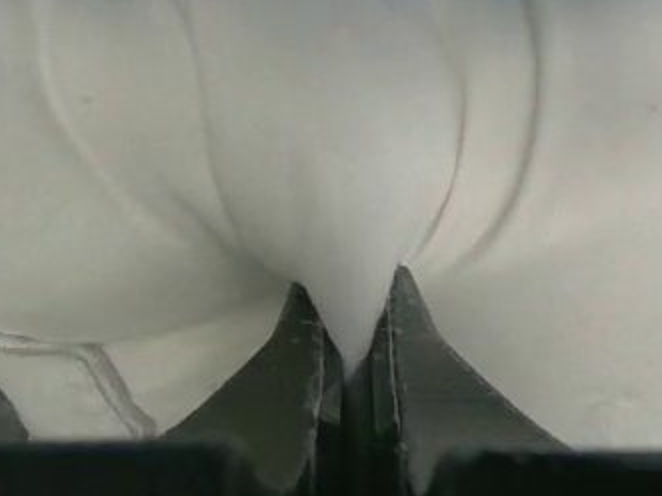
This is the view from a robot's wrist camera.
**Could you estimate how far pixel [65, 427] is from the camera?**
16.3cm

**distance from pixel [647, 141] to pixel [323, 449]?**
10.2cm

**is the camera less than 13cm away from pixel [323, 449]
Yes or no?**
Yes

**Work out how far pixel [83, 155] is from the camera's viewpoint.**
13.7cm

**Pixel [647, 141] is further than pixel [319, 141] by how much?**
2.2cm

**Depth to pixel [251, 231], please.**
13.5cm

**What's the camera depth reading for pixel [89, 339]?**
15.5cm

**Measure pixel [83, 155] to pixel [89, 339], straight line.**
3.5cm

